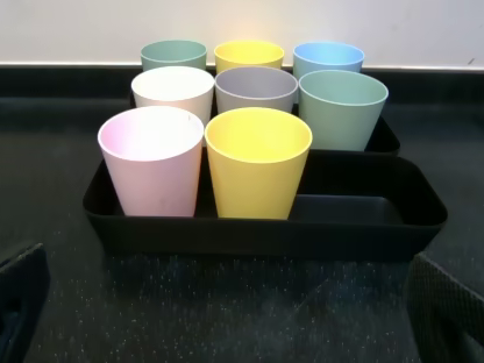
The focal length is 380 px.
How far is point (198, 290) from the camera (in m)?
0.266
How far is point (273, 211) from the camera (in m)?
0.276
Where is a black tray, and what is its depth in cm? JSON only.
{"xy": [353, 189], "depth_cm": 34.3}
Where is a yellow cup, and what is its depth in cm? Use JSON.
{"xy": [257, 137], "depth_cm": 30.9}
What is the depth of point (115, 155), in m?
0.252
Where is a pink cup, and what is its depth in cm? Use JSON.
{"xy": [151, 135], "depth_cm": 30.6}
